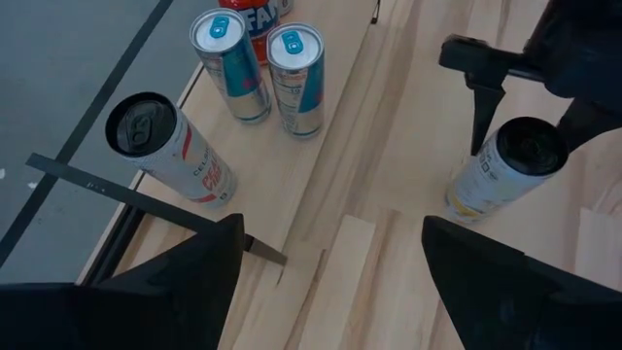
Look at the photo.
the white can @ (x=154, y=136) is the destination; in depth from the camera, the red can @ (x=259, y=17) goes closer
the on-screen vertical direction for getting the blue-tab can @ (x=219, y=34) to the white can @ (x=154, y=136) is down
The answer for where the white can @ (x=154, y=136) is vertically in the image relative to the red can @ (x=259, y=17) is down.
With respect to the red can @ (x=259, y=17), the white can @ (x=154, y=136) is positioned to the left in the frame.
